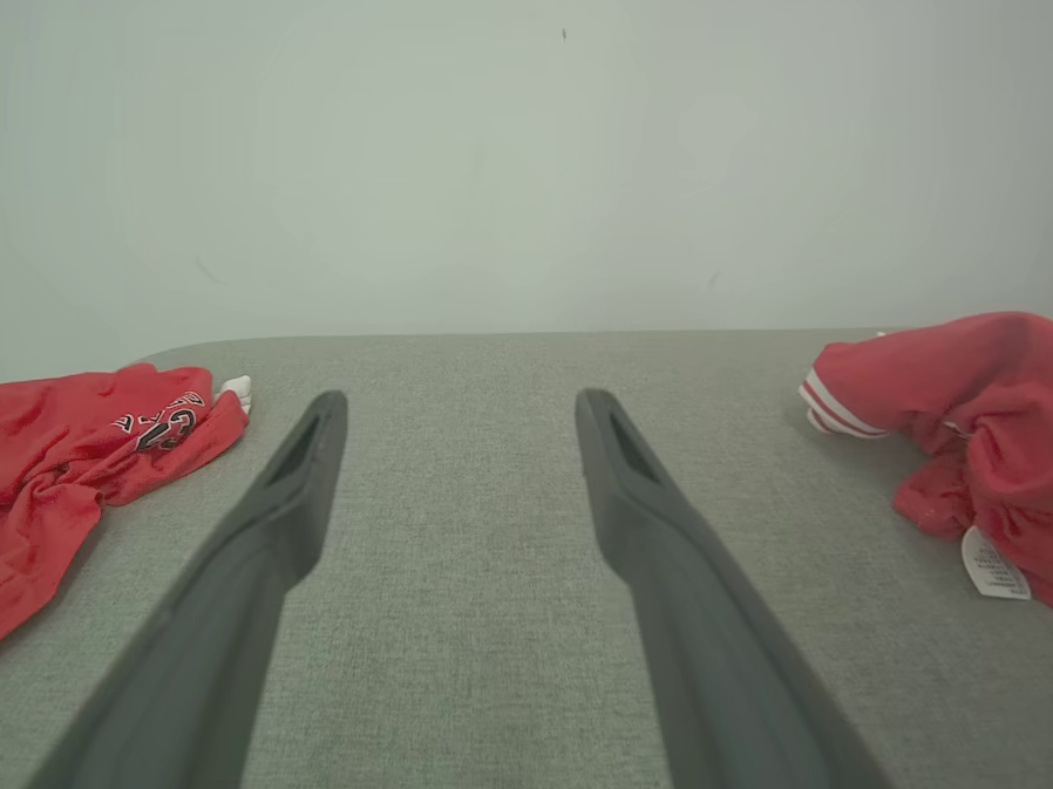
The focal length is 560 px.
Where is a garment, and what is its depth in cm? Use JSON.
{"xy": [1017, 448], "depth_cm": 21.8}
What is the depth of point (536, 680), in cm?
21.3
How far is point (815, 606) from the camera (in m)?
0.229
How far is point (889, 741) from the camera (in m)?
0.185
